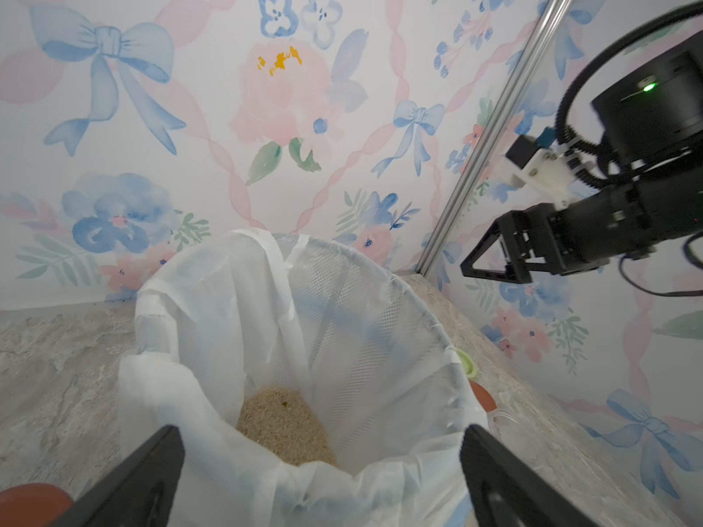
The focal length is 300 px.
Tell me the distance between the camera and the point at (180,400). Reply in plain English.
Around 5.5 in.
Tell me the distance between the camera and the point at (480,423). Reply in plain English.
Around 7.6 in.
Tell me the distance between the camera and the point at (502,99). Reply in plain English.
Around 30.0 in.
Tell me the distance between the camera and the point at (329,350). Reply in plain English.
Around 14.5 in.
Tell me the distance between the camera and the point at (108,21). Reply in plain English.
Around 13.2 in.
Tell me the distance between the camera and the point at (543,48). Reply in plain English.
Around 27.6 in.
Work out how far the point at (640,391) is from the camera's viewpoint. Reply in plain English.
Depth: 24.1 in.
